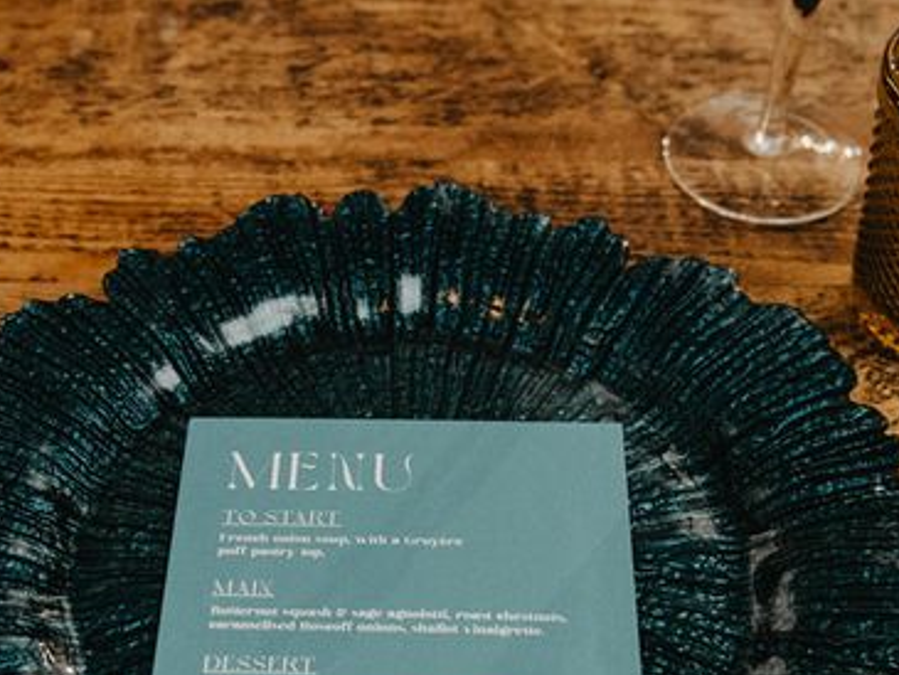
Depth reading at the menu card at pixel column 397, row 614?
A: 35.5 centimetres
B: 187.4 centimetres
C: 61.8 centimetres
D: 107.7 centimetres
C
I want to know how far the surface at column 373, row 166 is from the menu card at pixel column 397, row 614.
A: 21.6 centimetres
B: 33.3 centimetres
A
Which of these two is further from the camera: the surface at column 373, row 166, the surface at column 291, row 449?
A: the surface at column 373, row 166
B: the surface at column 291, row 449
A
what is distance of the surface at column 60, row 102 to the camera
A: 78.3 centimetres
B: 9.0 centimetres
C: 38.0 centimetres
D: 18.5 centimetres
A
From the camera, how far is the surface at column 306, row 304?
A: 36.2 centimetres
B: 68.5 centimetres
B
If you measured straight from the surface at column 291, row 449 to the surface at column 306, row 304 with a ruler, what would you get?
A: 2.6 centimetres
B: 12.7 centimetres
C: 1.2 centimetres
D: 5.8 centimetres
D
